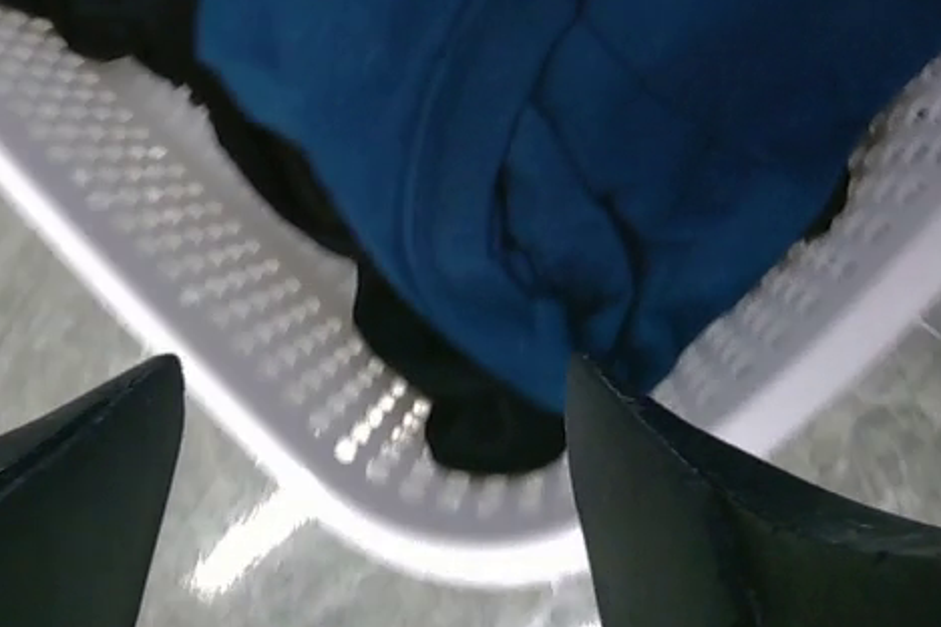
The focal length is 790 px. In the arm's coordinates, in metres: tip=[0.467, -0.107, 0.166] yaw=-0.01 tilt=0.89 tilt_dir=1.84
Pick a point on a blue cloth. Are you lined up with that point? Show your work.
Blue cloth: at (580, 47)
Spot straight below the gripper: (483, 334)
Offset right in the image: about 0.031 m
Offset up in the image: about 0.076 m
Image right, in the arm's axes = (cos(yaw), sin(yaw)) = (cos(-0.01), sin(-0.01)) = (1.000, -0.010)
Image up, in the arm's axes = (-sin(yaw), cos(yaw)) = (0.010, 1.000)
Move = offset right * image right + offset up * image up = 0.031 * (1.000, -0.010) + 0.076 * (0.010, 1.000) = (0.032, 0.076) m
Target = tip + move = (0.467, -0.107) + (0.032, 0.076) = (0.499, -0.031) m
Length of the move = sqrt(0.032^2 + 0.076^2) = 0.082 m
Lined up (within 0.02 m)? 0.082 >= 0.02, so no
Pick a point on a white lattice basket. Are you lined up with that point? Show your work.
White lattice basket: at (103, 153)
Spot straight below the gripper: (483, 334)
Offset right in the image: about -0.136 m
Offset up in the image: about 0.060 m
Image right, in the arm's axes = (cos(yaw), sin(yaw)) = (cos(-0.01), sin(-0.01)) = (1.000, -0.010)
Image up, in the arm's axes = (-sin(yaw), cos(yaw)) = (0.010, 1.000)
Move = offset right * image right + offset up * image up = -0.136 * (1.000, -0.010) + 0.060 * (0.010, 1.000) = (-0.135, 0.061) m
Target = tip + move = (0.467, -0.107) + (-0.135, 0.061) = (0.332, -0.046) m
Length of the move = sqrt((-0.135)^2 + 0.061^2) = 0.148 m
Lined up (within 0.02 m)? 0.148 >= 0.02, so no
